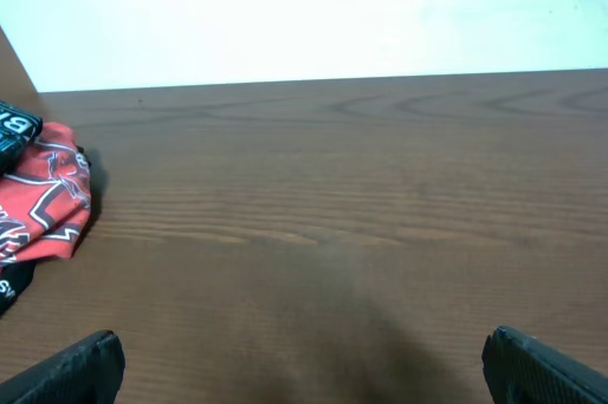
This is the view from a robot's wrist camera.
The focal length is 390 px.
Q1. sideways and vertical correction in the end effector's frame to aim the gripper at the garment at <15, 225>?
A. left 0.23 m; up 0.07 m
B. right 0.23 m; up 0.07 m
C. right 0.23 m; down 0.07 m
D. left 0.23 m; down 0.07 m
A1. D. left 0.23 m; down 0.07 m

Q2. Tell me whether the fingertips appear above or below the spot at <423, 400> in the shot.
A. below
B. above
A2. B. above

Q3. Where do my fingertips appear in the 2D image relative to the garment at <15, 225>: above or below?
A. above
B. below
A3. B. below

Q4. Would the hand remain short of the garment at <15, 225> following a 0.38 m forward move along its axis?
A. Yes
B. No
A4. B. No

